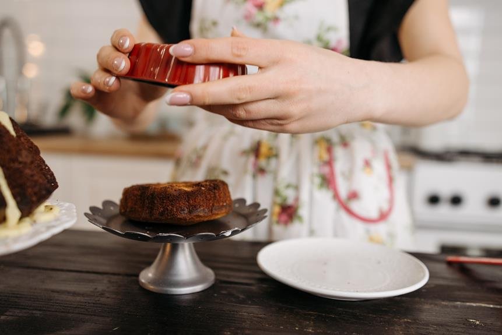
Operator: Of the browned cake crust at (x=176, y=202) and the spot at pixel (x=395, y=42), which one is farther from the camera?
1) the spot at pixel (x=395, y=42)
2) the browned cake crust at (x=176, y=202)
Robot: 1
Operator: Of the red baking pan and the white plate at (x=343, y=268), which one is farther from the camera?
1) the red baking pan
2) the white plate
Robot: 2
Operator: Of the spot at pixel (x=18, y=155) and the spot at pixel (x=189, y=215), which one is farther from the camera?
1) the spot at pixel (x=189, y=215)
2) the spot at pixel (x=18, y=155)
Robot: 1
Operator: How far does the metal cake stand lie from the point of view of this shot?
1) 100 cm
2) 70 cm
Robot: 2
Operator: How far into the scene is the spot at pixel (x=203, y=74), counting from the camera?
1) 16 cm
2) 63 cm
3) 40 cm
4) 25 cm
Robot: 2
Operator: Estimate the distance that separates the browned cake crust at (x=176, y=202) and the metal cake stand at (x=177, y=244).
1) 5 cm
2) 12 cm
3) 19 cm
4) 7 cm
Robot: 1
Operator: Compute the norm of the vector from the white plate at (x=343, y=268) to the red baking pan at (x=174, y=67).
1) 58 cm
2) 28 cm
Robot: 2
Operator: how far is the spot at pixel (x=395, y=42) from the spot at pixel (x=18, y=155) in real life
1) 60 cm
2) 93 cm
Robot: 1
